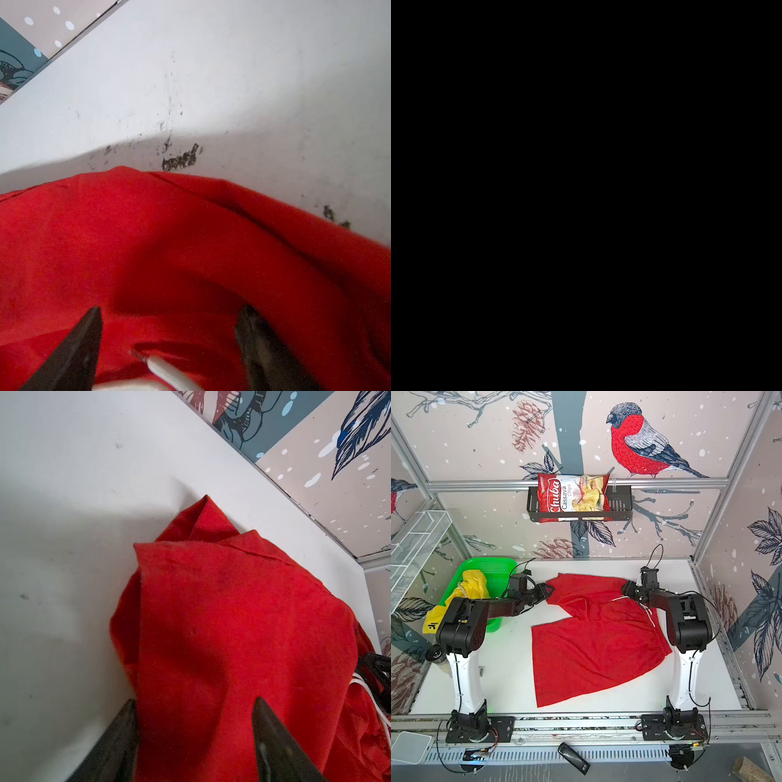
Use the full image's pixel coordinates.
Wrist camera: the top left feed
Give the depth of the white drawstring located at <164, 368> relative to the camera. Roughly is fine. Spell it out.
Four inches

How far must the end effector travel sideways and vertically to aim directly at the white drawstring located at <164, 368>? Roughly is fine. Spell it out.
Left zero inches; down one inch

